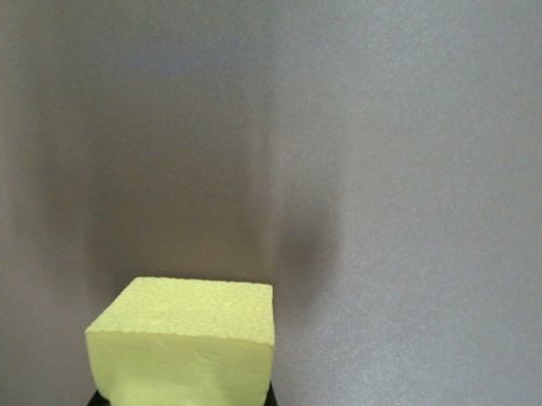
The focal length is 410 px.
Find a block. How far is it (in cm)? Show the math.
Pixel: (180, 348)
Edges: (97, 386), (265, 395)
Size in the image = √((265 - 97)² + (395 - 386)²) = 168 px
True size ≈ 5.3 cm
Distance from the camera = focal length · true size / size in the image = 410 · 5.3 / 168 = 12.9 cm
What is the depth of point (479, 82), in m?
0.148
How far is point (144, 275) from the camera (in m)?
0.187
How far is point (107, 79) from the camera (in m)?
0.172
